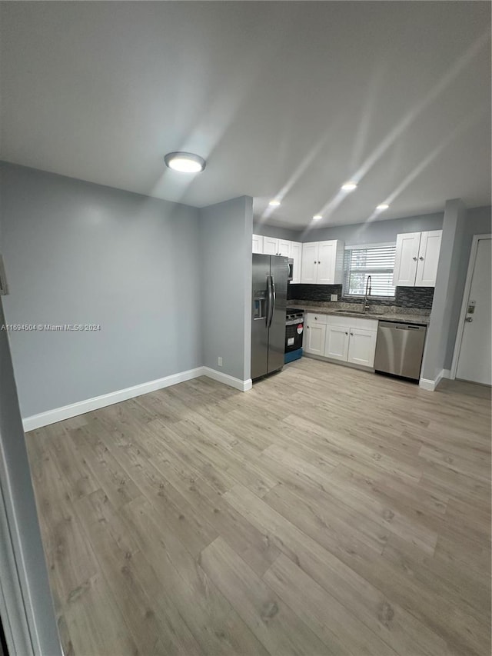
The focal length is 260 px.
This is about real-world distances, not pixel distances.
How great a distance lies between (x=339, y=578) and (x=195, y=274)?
11.1 feet

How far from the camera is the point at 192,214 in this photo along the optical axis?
3.57 meters

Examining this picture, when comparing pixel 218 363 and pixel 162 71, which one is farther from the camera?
pixel 218 363

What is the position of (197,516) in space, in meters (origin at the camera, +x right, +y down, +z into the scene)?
(-0.31, 1.21, 1.66)

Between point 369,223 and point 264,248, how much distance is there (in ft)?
6.19

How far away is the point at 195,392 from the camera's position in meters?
3.42

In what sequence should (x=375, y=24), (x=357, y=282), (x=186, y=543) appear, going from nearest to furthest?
(x=375, y=24), (x=186, y=543), (x=357, y=282)

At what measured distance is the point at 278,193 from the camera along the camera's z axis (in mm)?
2969

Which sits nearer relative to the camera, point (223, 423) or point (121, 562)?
point (121, 562)

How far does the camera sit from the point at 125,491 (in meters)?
1.84

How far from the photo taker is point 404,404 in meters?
3.14

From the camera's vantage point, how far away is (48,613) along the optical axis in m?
0.78

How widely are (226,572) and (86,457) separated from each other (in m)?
1.51

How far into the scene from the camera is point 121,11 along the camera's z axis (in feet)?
3.10

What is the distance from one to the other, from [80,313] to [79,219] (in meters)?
0.95

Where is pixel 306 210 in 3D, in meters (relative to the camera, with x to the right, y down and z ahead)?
(0.87, -1.69, 3.71)

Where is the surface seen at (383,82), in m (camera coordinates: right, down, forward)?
(0.67, -1.20, 1.26)

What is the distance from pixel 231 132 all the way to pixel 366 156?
3.54ft

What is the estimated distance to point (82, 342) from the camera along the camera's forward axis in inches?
109

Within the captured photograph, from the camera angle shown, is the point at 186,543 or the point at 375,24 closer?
the point at 375,24

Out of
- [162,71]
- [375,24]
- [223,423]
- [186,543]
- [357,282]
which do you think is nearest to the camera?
[375,24]

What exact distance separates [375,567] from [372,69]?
2485mm

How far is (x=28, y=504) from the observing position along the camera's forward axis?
0.70m
